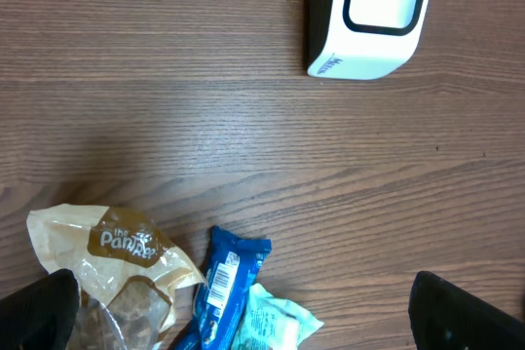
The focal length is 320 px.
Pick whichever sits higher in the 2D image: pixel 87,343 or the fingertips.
the fingertips
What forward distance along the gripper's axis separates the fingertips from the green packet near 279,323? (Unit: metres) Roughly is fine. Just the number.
0.13
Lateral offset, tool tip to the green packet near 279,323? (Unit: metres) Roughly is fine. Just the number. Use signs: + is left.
-0.04
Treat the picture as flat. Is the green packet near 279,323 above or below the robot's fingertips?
below
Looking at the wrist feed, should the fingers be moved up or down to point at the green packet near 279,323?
down
